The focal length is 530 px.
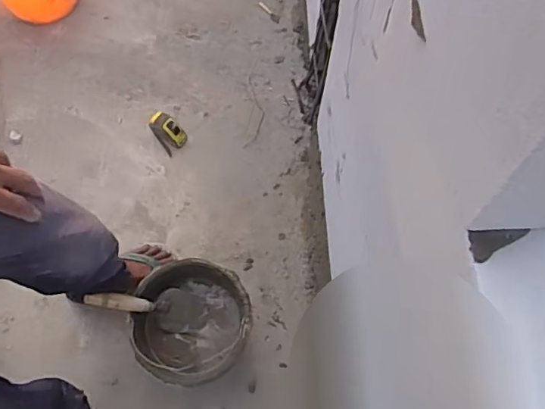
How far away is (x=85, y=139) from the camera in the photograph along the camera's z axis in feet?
4.545

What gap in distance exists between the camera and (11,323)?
119.3 cm

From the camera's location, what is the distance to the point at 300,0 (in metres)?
1.533

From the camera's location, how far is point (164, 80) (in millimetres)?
1457

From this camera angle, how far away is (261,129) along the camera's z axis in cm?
140.1

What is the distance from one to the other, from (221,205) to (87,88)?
502 mm

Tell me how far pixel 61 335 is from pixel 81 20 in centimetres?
88.4

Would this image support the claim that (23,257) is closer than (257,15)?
Yes

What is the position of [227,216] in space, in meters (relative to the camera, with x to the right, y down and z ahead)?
(-0.110, 0.031, 1.304)

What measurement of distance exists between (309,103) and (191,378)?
763 millimetres

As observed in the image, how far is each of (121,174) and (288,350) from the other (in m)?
0.603

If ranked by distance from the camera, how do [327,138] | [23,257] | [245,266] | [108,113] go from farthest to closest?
[108,113] → [245,266] → [327,138] → [23,257]

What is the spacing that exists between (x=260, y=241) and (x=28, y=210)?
723 millimetres

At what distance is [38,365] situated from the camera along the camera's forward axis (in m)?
1.196

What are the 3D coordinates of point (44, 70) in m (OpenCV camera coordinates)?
(-0.627, -0.367, 1.463)

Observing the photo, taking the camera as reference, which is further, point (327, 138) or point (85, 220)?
point (327, 138)

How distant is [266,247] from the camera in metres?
1.273

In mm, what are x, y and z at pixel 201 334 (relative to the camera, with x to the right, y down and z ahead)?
(-146, 267, 1095)

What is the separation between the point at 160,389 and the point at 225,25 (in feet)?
3.238

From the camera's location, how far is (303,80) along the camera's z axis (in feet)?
4.689

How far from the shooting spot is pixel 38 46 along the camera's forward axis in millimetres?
1507

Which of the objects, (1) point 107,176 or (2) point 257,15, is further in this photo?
(2) point 257,15

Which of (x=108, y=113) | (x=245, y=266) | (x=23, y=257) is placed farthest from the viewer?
(x=108, y=113)
